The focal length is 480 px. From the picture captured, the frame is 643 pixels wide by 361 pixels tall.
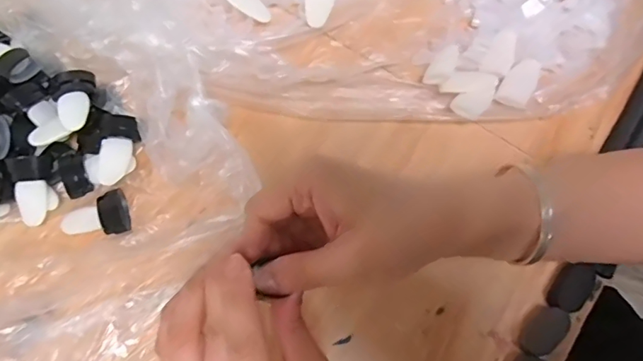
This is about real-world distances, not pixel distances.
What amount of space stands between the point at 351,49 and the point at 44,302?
1.020 ft

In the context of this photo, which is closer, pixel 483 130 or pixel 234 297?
pixel 234 297

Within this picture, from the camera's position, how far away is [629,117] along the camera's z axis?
392 millimetres

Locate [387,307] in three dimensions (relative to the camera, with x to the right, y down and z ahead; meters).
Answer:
(0.049, 0.094, 0.360)

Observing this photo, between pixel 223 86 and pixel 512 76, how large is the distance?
23.3 cm

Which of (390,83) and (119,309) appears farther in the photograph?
(390,83)

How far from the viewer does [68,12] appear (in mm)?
350

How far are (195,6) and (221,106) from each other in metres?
0.10

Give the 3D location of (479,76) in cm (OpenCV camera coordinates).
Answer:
(12.7, -8.4, 39.1)

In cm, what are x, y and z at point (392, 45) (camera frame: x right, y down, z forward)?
(6.0, -11.5, 40.6)

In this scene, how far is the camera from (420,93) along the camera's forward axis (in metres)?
0.39

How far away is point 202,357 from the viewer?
231 mm

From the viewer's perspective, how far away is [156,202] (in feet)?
1.24

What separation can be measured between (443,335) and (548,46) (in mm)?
248

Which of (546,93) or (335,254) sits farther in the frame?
(546,93)

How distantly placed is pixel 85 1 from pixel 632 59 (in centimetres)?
43.5

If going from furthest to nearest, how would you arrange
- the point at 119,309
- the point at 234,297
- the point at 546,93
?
the point at 546,93 > the point at 119,309 > the point at 234,297

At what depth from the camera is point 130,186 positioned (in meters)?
0.37

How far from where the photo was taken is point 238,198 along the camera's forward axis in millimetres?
363

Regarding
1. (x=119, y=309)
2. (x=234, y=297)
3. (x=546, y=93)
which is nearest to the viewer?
(x=234, y=297)

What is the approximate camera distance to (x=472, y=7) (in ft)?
1.36

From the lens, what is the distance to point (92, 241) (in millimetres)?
359
